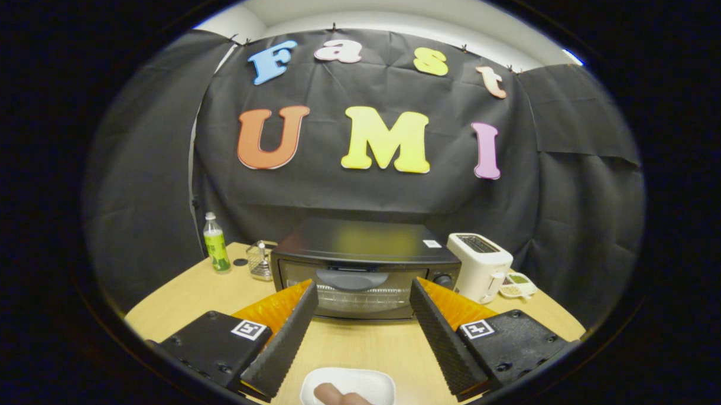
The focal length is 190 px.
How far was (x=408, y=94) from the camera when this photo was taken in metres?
0.722

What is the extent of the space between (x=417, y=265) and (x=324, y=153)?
0.577 metres

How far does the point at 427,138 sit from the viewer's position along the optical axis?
724 millimetres

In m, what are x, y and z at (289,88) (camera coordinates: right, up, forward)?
(-0.318, 0.595, 0.682)

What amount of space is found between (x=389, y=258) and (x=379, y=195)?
44.0 cm

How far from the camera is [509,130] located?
0.711 m

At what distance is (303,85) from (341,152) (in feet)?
1.404

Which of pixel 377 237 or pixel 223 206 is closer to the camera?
pixel 377 237

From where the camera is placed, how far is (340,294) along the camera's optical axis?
1.025ft

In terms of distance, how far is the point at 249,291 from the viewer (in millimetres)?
376

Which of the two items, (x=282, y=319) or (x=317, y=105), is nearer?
(x=282, y=319)

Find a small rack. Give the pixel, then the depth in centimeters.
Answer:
(258,260), 43.5 centimeters

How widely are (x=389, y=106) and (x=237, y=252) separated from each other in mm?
888

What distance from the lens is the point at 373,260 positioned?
0.269 m

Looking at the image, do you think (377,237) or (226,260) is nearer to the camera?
(377,237)

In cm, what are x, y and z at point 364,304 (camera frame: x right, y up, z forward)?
(0.6, -21.5, 30.9)

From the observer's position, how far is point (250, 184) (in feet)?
2.177

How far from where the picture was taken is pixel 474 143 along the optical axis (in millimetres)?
711
